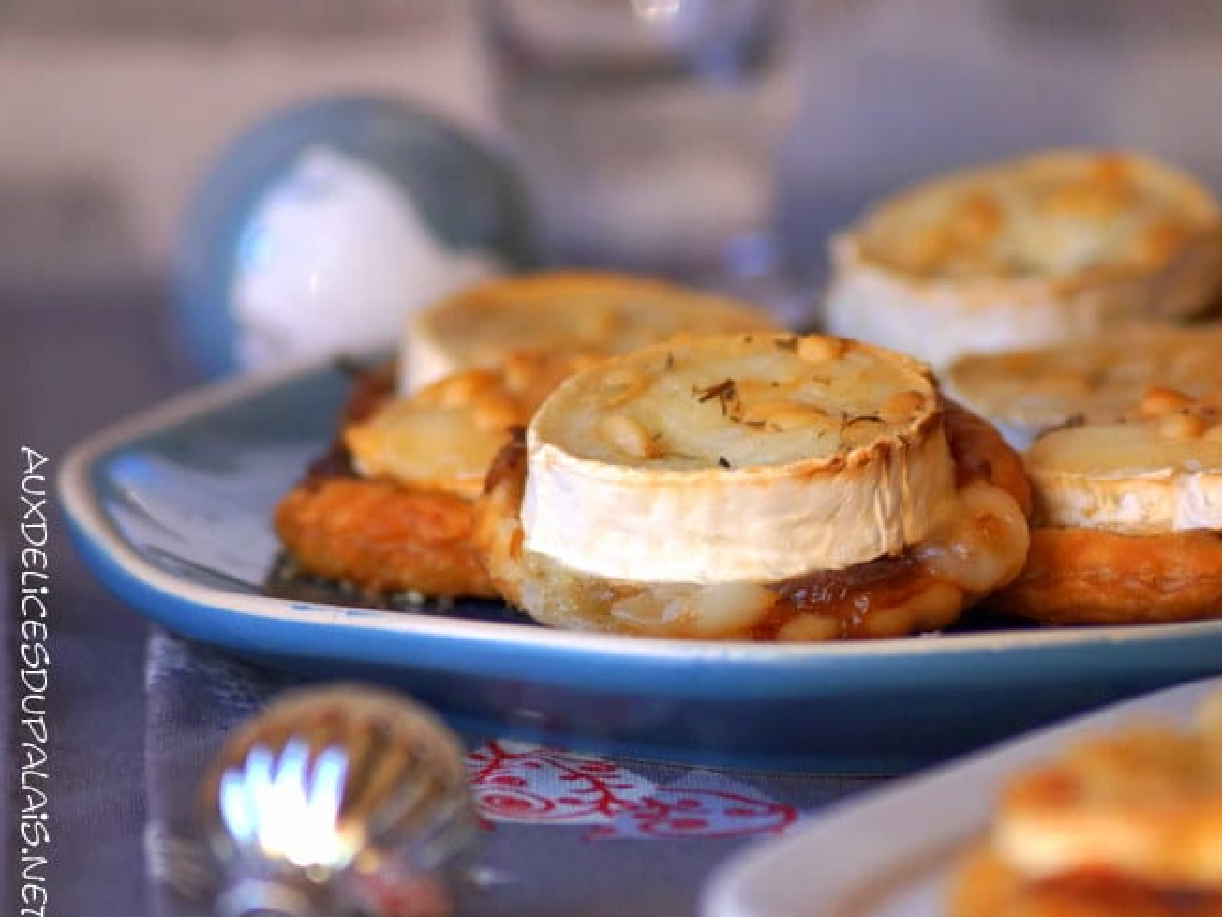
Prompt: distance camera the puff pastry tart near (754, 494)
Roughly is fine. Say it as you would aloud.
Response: Forty-six centimetres.

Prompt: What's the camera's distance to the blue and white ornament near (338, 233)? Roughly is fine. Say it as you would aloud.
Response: Seventy-one centimetres.

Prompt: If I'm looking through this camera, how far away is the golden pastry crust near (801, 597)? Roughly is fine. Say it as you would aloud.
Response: Forty-six centimetres.

